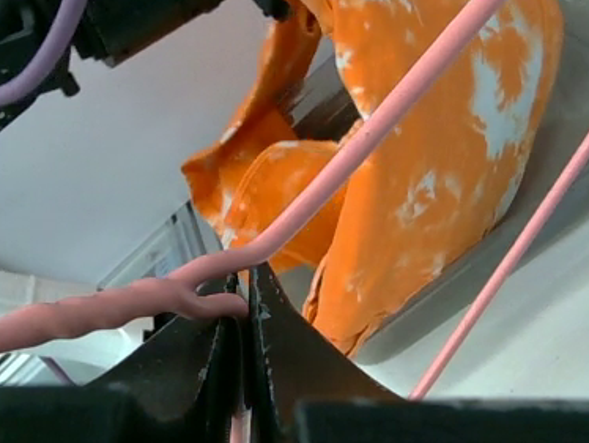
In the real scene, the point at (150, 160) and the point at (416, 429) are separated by 79.9 cm, point to point.
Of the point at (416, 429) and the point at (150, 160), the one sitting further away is the point at (150, 160).
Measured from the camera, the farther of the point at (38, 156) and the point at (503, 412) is the point at (38, 156).
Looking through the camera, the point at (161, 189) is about 83.9 cm away.
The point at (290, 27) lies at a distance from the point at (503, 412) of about 40.8 cm.
